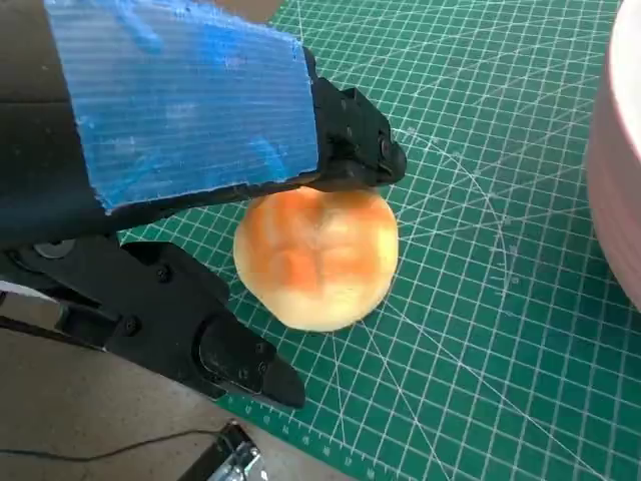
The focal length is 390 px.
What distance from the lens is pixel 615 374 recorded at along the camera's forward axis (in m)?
0.152

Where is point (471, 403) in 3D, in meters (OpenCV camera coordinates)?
(0.061, 0.064, 0.157)

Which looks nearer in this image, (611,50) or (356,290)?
(611,50)

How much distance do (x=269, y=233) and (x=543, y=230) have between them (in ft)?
0.419

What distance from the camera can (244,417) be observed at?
17.1 cm

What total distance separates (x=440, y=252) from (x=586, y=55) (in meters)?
0.155

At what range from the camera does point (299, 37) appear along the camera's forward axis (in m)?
0.284

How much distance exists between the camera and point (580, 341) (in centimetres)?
15.9

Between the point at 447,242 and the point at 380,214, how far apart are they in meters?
0.052

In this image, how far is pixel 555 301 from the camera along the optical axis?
16.8 centimetres

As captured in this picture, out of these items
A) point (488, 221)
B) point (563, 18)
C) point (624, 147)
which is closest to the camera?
point (624, 147)

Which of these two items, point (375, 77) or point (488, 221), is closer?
point (488, 221)

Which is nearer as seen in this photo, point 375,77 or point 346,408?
point 346,408

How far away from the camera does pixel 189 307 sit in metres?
0.089

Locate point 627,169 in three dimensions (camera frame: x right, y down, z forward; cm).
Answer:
(7.6, -1.8, 9.6)

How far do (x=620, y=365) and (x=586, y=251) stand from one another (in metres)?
0.050

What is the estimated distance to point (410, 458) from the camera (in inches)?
5.99

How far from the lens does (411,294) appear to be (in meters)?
0.182

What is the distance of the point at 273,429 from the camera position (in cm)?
16.7

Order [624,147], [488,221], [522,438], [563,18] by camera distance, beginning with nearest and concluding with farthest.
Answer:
[624,147], [522,438], [488,221], [563,18]

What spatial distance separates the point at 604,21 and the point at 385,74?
13.4 centimetres

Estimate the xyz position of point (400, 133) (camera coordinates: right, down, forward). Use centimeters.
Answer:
(4.7, -6.3, 22.6)

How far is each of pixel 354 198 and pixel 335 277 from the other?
0.031 meters
